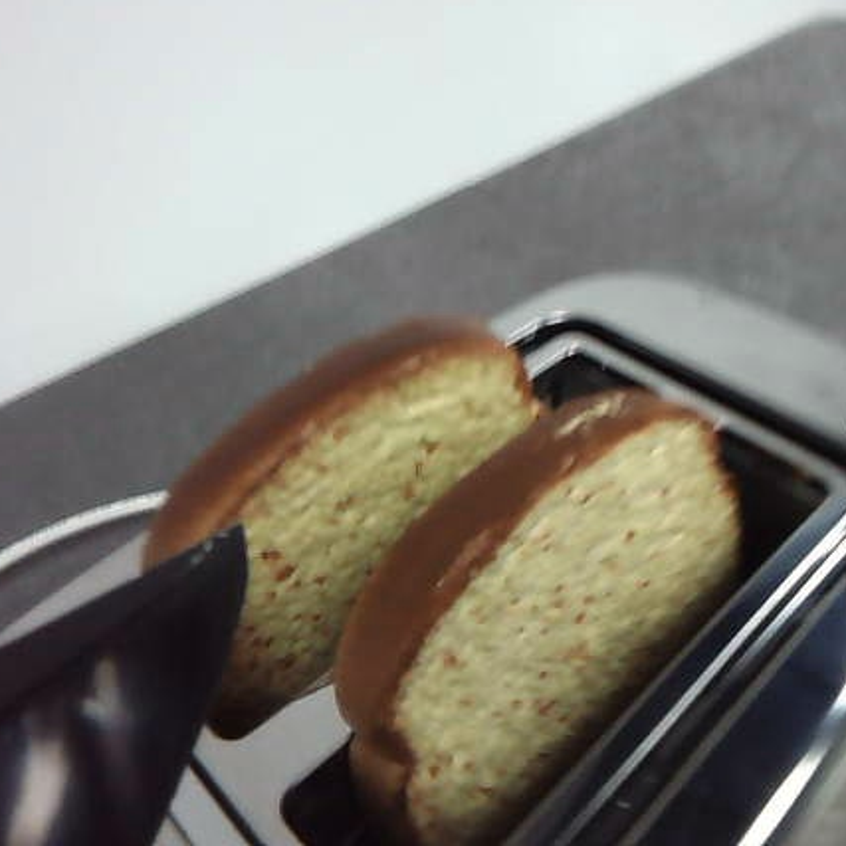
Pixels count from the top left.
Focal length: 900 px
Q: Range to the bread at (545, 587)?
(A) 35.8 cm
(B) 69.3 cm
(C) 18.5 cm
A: (C) 18.5 cm
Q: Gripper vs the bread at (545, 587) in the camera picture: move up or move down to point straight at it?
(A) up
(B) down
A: (B) down
